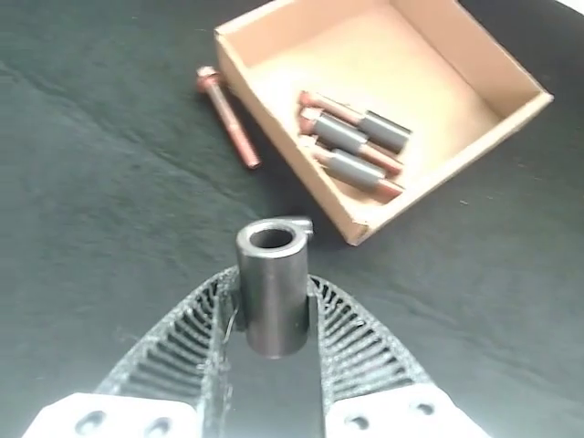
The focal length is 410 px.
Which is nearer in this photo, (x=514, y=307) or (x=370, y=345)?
(x=370, y=345)

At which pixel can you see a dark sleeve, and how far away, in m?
[272, 311], 0.120 m

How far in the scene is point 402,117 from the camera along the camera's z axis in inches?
12.55

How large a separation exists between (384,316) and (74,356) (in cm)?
18.9

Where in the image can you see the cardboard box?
[365,64]

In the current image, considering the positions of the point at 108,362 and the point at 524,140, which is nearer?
the point at 108,362

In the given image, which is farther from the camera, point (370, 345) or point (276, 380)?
point (276, 380)

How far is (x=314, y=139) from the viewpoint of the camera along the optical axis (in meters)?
0.298

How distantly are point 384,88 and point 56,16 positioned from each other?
0.272m

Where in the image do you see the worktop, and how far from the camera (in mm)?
(110, 210), 278 mm

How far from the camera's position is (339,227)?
10.93 inches

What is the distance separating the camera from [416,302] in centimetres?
27.0

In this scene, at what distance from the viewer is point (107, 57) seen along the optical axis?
12.80 inches

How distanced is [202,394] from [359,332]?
4.0cm

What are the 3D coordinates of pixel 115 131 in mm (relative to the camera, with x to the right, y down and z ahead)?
(-125, -59, 301)

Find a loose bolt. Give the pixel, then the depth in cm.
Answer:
(229, 119), 29.9 cm

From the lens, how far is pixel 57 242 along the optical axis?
0.876 feet

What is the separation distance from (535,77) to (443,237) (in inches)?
6.94

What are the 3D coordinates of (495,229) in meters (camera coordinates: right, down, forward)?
(0.146, 0.011, 0.294)

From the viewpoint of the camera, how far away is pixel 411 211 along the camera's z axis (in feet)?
0.966

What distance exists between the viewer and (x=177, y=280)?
264mm
